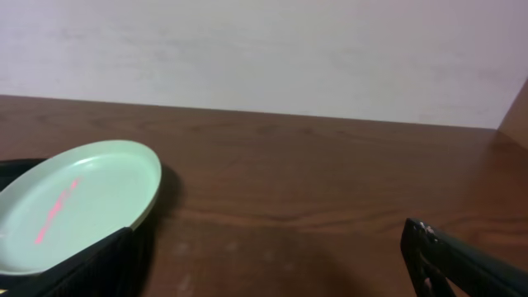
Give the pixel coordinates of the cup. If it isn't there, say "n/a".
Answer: n/a
